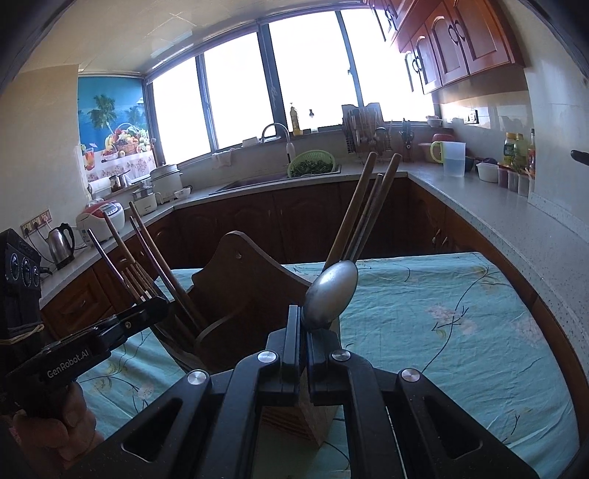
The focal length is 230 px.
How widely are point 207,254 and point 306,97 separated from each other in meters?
1.297

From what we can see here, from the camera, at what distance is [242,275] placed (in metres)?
0.153

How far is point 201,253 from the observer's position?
4.413ft

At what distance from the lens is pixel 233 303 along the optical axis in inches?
6.54

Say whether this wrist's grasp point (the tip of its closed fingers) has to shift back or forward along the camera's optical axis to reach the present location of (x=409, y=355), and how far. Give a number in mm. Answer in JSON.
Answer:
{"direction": "forward", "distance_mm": 83}

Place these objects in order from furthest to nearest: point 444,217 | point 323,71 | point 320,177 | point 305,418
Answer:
1. point 323,71
2. point 320,177
3. point 444,217
4. point 305,418

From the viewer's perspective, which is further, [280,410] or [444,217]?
[444,217]

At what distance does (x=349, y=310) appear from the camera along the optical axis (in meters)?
0.298

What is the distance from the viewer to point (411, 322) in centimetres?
25.3

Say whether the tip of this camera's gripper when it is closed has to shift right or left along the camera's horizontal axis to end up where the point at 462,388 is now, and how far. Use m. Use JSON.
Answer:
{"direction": "right", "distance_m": 0.164}

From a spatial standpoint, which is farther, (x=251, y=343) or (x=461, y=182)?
(x=461, y=182)

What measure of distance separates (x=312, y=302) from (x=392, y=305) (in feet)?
0.769

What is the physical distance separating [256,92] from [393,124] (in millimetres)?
1034

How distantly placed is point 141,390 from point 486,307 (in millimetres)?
488

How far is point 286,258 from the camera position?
1.231 m

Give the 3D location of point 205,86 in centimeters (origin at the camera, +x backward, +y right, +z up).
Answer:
(-139.2, -77.9, 138.2)

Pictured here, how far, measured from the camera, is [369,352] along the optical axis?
9.11 inches

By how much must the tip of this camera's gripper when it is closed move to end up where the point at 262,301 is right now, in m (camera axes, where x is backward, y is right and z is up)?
(-0.024, -0.027, 0.003)

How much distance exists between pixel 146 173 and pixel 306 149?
144.5cm

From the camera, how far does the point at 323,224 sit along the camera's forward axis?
1105mm

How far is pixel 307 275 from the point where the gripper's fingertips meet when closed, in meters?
0.255

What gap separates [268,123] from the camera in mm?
1503

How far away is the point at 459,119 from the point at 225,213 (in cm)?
159.5

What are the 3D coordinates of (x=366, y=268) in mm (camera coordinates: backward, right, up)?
(-371, 114, -26)

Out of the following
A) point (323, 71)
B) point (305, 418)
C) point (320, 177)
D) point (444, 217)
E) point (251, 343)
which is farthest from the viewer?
point (323, 71)

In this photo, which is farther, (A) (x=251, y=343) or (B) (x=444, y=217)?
(B) (x=444, y=217)

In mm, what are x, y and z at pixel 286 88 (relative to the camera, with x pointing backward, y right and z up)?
(-1352, -92, 1206)
